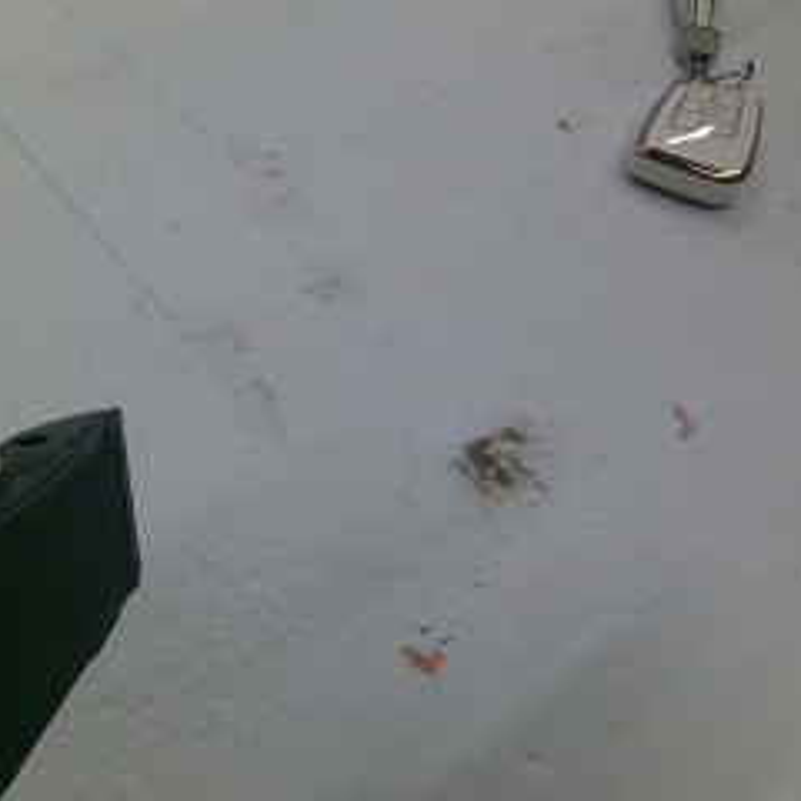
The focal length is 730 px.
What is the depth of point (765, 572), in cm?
17.6
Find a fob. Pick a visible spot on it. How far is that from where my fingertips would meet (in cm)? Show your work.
Where the fingertips would meet: at (469, 448), depth: about 11.4 cm
Fob: at (695, 148), depth: about 25.4 cm
Forward = object depth - fingertip depth = 25.4 - 11.4 = 14.0 cm
Right of the fingertips: about 9.2 cm
Down from the fingertips: about -9.6 cm
Total distance = sqrt(forward^2 + right^2 + down^2) = sqrt(14.0^2 + 9.2^2 + (-9.6)^2) = 19.3 cm
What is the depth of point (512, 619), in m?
0.162
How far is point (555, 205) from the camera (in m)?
0.252
